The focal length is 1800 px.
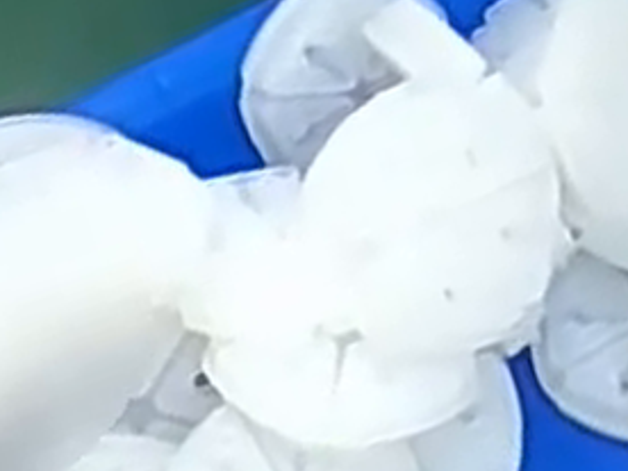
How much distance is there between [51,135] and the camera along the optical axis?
0.907 ft

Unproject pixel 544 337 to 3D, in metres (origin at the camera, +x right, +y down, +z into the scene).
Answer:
(0.037, 0.016, 0.289)

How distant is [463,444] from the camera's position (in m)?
0.269

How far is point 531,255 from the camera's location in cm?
26.2

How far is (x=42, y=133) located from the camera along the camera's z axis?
277mm

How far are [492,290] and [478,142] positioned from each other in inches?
0.86

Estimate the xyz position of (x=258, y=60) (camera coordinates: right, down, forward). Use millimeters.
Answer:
(-9, -28, 296)

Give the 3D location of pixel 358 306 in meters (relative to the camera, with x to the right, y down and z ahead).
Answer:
(0.006, 0.010, 0.259)

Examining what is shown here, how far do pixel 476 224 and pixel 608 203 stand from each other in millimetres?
37

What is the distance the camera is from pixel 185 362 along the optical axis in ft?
0.897

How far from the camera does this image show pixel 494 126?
26.6 cm

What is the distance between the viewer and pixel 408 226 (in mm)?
258

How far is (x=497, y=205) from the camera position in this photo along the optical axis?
0.859ft

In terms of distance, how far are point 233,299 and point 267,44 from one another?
0.178ft

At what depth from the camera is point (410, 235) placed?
0.259 metres
